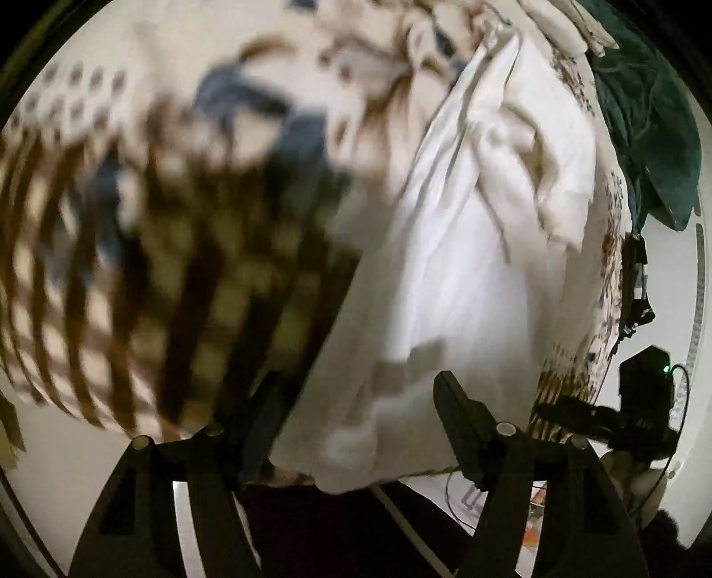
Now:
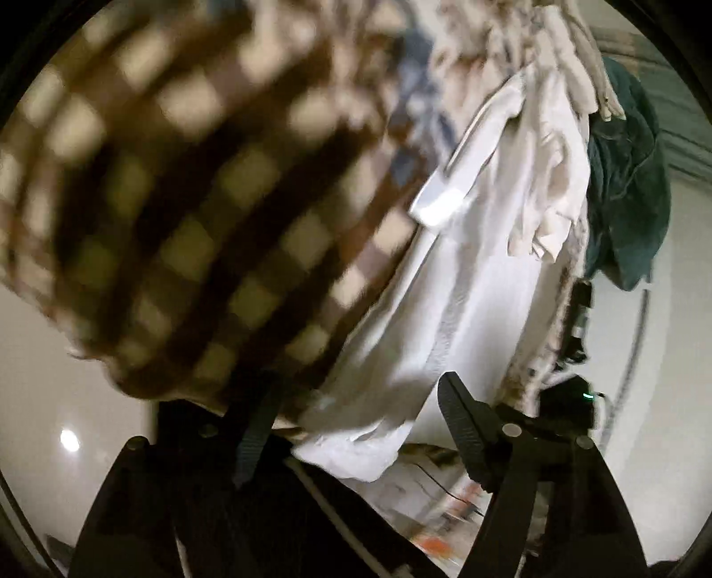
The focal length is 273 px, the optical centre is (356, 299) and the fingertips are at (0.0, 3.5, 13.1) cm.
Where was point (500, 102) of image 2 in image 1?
[444, 120]
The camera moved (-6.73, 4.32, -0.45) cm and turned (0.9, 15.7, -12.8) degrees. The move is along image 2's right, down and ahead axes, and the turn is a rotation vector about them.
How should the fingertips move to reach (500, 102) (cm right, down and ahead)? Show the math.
In image 1: (444, 120)
Lens distortion: too large to triangulate
Estimated depth ≈ 12.1 cm
Right of the camera ≈ 9.2 cm
Down from the camera ≈ -12.6 cm
Offset = (right, down, depth) − fingertips = (9.2, -12.6, 12.1) − (0.0, 3.5, 13.1) = (9.2, -16.1, -1.0) cm
Between the fingers? no
